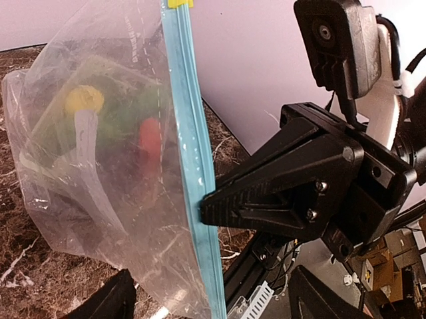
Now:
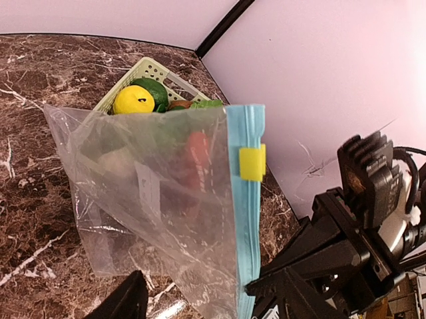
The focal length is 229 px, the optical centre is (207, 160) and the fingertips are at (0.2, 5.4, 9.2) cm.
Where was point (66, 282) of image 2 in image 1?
[44, 286]
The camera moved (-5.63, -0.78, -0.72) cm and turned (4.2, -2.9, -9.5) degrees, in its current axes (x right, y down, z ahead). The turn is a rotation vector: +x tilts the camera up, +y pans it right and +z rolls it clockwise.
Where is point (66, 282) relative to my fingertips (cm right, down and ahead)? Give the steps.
Match in image 1: (44, 286)
Lens distortion: too large to triangulate
Estimated depth ≈ 23.5 cm
Right of the camera ≈ -18.8 cm
Down from the camera ≈ 16.3 cm
From the fingertips = (right, down, depth) − fingertips = (-18.8, 16.3, 23.5) − (0.2, 5.4, 9.2) = (-19.0, 10.9, 14.3) cm
Between the fingers? no
